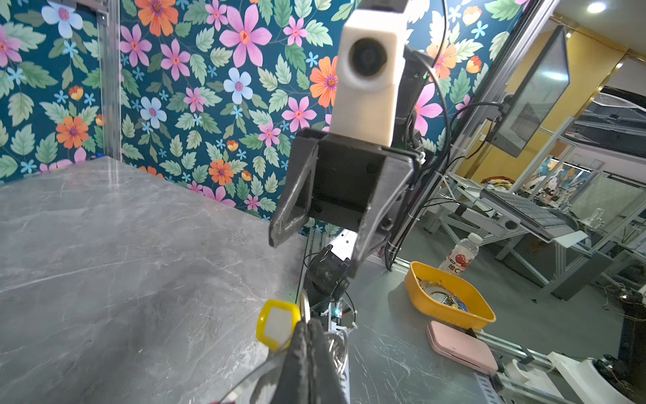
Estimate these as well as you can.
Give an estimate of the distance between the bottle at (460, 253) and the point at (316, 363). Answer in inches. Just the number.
35.1
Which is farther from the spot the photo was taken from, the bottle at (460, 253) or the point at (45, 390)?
bottle at (460, 253)
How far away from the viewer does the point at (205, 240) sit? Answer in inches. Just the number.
23.2
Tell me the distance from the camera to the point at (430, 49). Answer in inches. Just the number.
22.4
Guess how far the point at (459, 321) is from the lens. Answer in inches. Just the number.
24.7
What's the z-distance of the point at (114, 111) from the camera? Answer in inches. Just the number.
28.3
